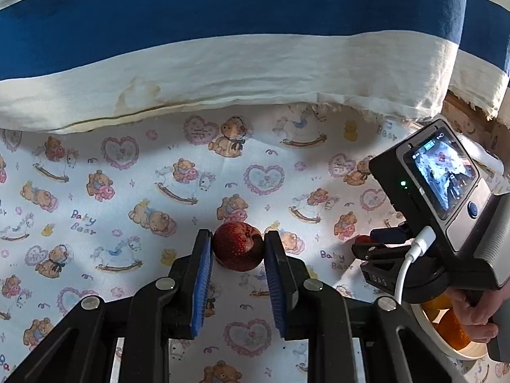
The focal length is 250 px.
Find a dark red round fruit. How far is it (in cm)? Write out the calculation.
Position in the image: (237, 246)
Edge pixels: (237, 221), (237, 271)
Span in the image = 271 - 221 = 50 px
Real span ≈ 2.4 cm
Depth = focal length * real span / span in the image = 250 * 2.4 / 50 = 12.0 cm
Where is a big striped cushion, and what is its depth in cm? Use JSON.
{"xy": [196, 11], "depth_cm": 11.4}
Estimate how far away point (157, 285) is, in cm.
7.6
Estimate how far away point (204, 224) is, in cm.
23.9
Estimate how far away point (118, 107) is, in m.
0.133
